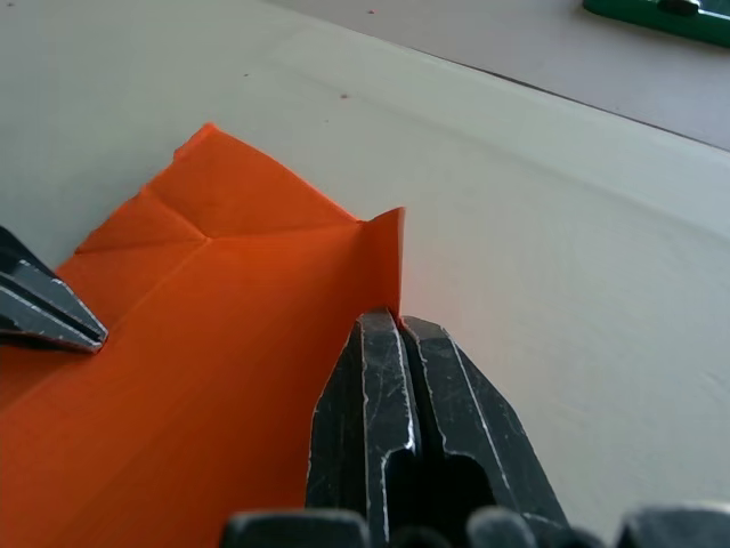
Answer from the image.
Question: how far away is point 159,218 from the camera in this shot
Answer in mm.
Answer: ~159 millimeters

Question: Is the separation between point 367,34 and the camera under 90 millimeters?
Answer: No

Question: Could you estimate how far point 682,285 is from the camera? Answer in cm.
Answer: ~12.7 centimeters

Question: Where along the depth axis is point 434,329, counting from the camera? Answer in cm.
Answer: ~8.3 centimeters

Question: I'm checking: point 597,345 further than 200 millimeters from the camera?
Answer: No

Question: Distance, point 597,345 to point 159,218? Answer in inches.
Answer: ~5.8 inches

